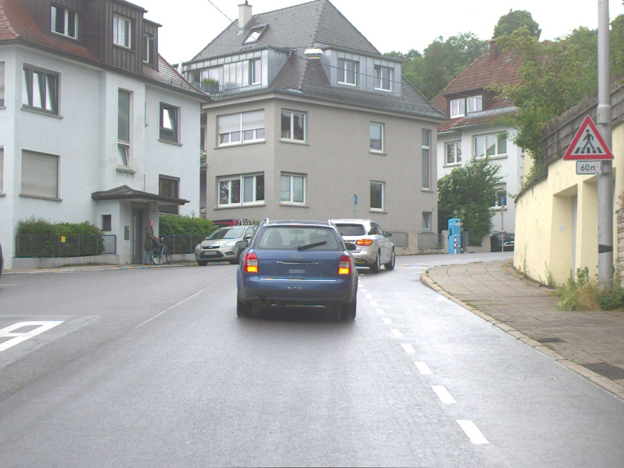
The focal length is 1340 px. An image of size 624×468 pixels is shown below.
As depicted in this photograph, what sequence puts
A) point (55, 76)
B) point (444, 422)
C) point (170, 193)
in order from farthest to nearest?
point (170, 193), point (55, 76), point (444, 422)

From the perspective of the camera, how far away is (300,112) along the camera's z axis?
6441 cm

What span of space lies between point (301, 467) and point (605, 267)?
703 inches

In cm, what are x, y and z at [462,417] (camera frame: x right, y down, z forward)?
(115, 139, 1022)

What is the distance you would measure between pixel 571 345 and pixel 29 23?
116ft

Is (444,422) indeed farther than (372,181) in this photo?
No

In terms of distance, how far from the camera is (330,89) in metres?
65.4

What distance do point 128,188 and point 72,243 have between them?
201 inches

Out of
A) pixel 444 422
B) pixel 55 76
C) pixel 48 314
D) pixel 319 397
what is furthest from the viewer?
pixel 55 76

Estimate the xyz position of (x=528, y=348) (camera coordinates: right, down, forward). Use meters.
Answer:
(2.56, 1.35, 15.83)

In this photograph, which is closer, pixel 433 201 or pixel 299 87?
pixel 299 87

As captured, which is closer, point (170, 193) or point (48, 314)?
point (48, 314)

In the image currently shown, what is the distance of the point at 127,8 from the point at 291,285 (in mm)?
35631

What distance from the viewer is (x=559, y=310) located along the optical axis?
21.7m

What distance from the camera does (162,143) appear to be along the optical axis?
5447 cm

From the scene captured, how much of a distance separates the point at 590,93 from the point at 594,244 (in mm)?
6831

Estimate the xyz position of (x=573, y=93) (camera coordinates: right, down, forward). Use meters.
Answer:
(6.35, -3.39, 32.45)

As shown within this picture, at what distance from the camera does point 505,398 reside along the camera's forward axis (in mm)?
11228

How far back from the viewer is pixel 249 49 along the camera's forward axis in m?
73.1

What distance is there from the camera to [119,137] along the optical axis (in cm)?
5091

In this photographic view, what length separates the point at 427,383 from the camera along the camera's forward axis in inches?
479

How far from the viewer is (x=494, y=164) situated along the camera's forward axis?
72423mm

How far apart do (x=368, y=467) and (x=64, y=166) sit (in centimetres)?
4135
